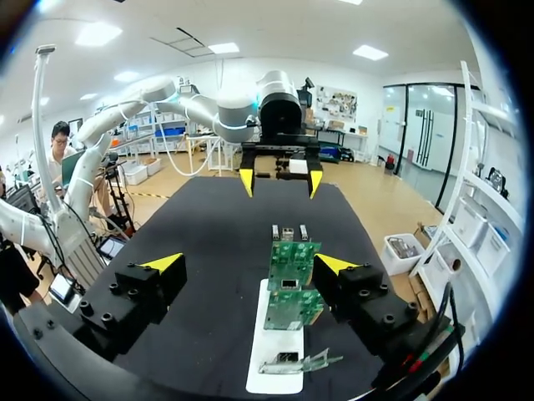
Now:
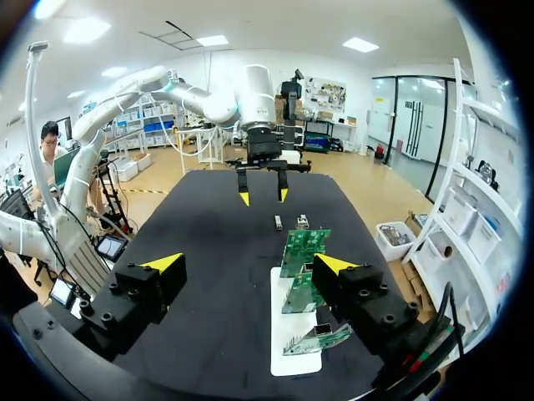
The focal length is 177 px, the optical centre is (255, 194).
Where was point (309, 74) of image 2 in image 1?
[320, 83]
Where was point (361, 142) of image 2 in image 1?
[372, 152]
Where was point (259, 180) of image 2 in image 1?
[264, 189]
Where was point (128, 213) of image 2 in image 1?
[135, 216]
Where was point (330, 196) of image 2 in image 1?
[334, 206]
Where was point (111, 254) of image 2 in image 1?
[113, 255]
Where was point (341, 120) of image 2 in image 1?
[352, 130]
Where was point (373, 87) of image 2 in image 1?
[384, 96]
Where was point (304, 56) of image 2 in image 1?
[316, 65]
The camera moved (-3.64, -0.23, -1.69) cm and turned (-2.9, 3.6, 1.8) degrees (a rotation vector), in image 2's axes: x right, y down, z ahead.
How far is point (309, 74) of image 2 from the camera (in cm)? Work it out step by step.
Match in image 1: (320, 83)
Lens distortion: too large to triangulate
Depth by eye ≈ 331.3 cm
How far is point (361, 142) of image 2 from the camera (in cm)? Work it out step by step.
Match in image 1: (372, 152)
Lens distortion: too large to triangulate
Depth by eye ≈ 393.1 cm
